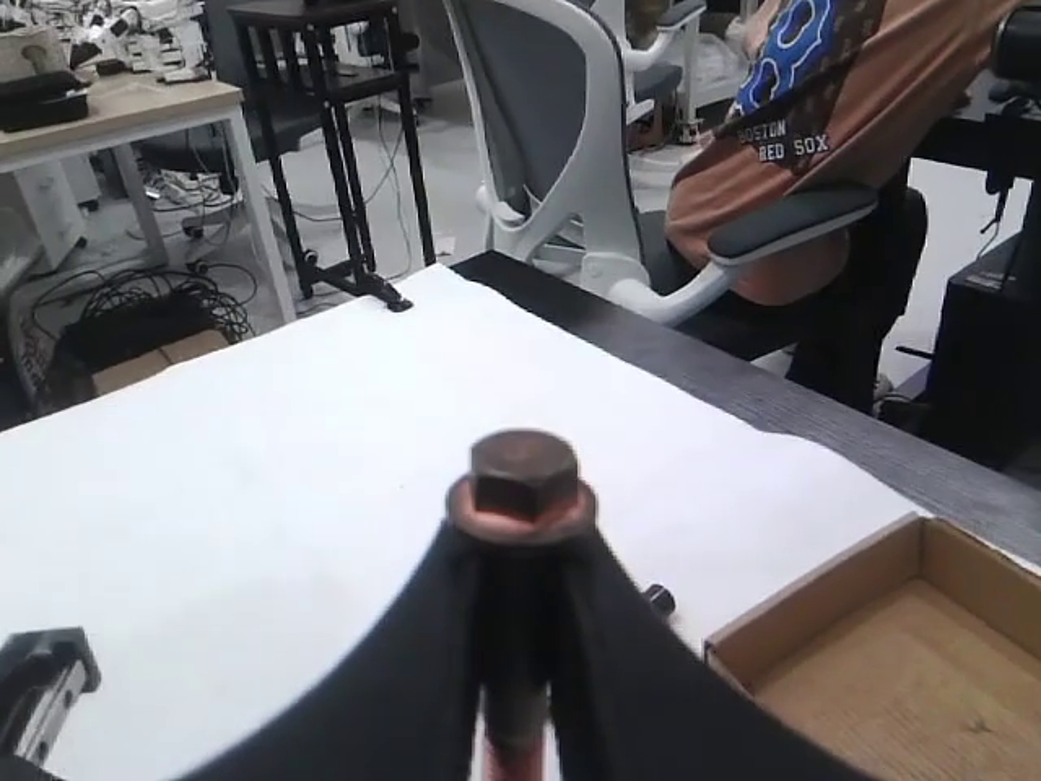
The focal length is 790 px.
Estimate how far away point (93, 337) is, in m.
1.871
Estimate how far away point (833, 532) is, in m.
0.479
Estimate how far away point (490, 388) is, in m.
0.648
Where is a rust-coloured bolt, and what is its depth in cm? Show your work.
Location: (524, 482)
Endpoints: (470, 466), (579, 482)
Span in pixels = √((579 - 470)² + (482 - 466)²) = 110 px
True span ≈ 1.5 cm
Distance from the camera = focal length · true span / span in pixels = 790 · 1.5 / 110 = 10.8 cm
